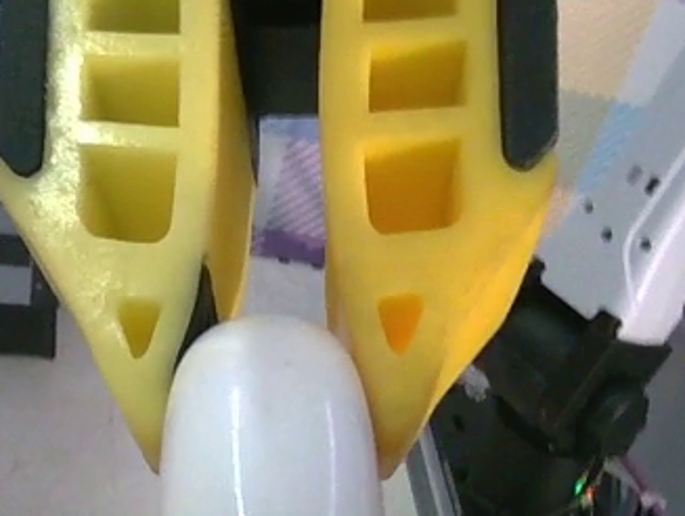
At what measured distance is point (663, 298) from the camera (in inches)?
15.55

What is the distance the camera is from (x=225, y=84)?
0.322 feet

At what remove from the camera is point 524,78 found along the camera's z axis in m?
0.092

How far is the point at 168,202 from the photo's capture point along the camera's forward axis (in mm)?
98

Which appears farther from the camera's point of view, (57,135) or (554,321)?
(554,321)

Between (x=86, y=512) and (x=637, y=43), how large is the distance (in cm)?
57.1

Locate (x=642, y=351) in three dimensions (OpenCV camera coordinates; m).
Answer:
(0.142, 0.045, 0.405)

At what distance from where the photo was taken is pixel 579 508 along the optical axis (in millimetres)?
506

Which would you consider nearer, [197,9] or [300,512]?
[300,512]

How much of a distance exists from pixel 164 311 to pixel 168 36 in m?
0.032

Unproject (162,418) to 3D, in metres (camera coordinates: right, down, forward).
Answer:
(-0.019, 0.017, 0.087)

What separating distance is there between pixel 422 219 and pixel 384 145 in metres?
0.014

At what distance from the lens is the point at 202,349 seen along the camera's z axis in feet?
0.263

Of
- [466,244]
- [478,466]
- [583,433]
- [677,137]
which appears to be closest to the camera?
[466,244]

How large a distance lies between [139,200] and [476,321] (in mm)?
42

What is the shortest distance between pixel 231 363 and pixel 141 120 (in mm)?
38

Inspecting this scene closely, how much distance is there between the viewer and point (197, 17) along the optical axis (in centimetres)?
9.4

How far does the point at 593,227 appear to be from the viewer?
40.4cm

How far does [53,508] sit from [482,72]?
0.381 metres

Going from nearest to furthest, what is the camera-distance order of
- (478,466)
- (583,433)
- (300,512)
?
(300,512) → (583,433) → (478,466)

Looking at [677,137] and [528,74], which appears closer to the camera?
[528,74]

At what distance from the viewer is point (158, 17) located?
10.2 cm

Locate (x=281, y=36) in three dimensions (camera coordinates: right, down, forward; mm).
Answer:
(-10, -37, 140)
